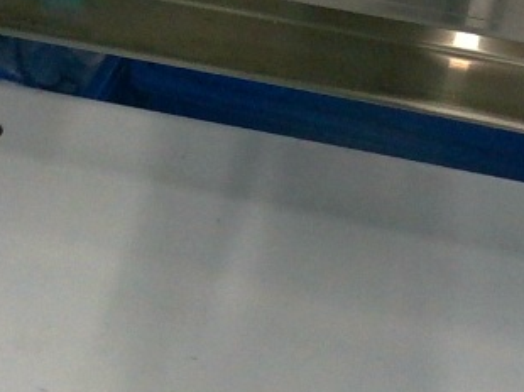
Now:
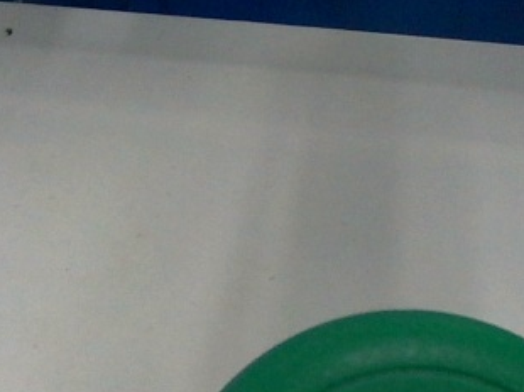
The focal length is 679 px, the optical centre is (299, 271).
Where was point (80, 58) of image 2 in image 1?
[85, 177]
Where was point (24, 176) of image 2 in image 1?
[11, 353]
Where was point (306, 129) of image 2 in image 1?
[362, 307]
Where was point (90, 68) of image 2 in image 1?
[97, 193]
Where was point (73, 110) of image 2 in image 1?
[75, 256]
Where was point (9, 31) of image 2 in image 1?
out of view
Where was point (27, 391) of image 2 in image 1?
out of view
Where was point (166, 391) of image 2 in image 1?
out of view
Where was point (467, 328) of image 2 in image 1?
on the gripper
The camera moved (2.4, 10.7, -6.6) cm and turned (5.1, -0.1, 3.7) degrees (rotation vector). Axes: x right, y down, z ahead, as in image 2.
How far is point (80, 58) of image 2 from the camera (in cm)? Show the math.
In image 1: (85, 177)
Lens distortion: small
With the camera's turn undone = (85, 177) rotated by (-5.1, 0.1, -3.7) degrees = (84, 252)
Disparity in y = 252 - 58 = 194 px
Pixels from centre = 252 - 271 = -19 px
Depth = (focal length * move down - pixels from centre * move ahead) / disparity = (679 * 10.7 - (-19) * (-6.6)) / 194 = (7265.3 - 125.4) / 194 = 7139.9 / 194 = 36.8 cm
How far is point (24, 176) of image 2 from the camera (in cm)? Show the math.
In image 1: (11, 353)
Lens distortion: small
With the camera's turn undone = (11, 353) rotated by (-5.1, 0.1, -3.7) degrees = (16, 434)
Disparity in y = 434 - 176 = 258 px
Pixels from centre = 434 - 271 = 163 px
Depth = (focal length * move down - pixels from centre * move ahead) / disparity = (679 * 10.7 - 163 * (-6.6)) / 258 = (7265.3 - (-1075.8)) / 258 = 8341.1 / 258 = 32.3 cm
